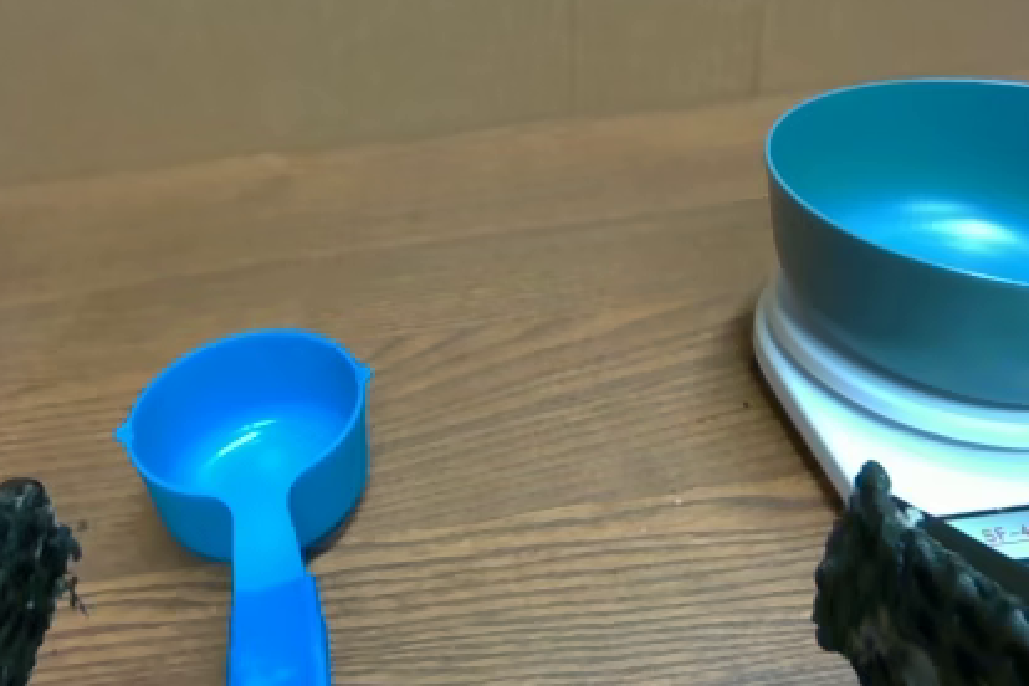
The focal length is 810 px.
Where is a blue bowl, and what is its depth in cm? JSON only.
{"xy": [1010, 217], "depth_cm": 35.3}
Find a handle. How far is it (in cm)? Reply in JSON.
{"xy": [274, 627], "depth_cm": 21.4}
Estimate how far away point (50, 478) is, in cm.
33.4
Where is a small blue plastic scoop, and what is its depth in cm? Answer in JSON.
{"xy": [242, 433], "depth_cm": 33.1}
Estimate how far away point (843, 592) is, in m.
0.097
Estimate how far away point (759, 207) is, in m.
0.479
